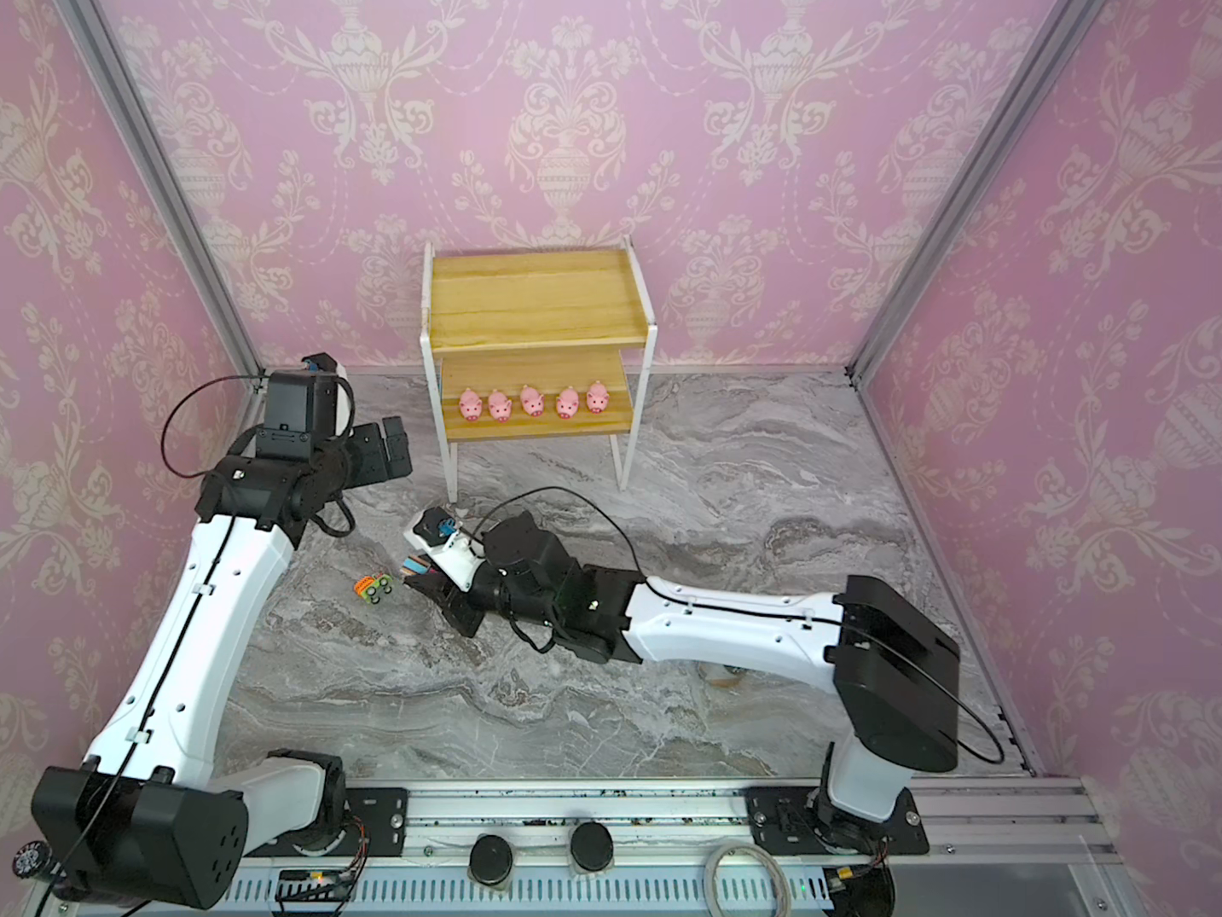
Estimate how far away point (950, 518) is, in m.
1.04
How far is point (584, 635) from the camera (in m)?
0.59
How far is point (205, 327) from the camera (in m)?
1.12
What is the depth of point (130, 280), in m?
0.92
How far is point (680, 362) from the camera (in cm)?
126.6
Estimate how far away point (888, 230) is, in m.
1.03
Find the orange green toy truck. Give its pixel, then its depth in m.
(370, 589), 0.923 m
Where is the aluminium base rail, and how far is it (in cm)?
(651, 817), 77.1 cm
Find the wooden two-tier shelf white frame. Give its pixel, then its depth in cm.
(517, 345), 79.7 cm
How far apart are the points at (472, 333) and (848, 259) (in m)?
0.69
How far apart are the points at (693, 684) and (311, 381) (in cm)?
64.4
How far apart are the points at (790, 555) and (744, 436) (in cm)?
24.2
